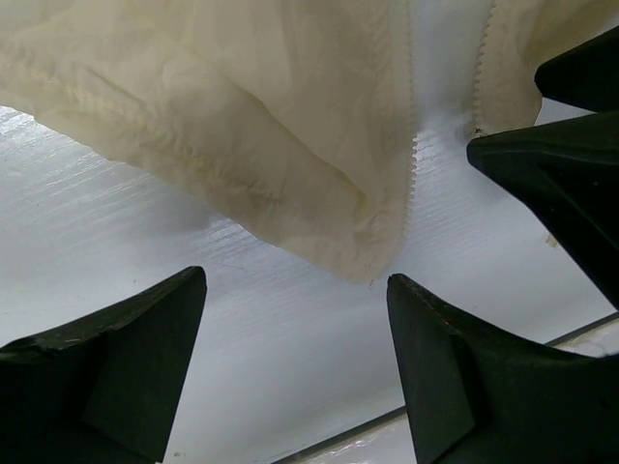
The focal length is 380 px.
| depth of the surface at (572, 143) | 3.7 inches |
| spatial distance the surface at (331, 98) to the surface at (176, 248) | 3.7 inches |
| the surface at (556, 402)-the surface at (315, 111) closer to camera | The surface at (556, 402) |
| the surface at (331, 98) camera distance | 6.0 inches |
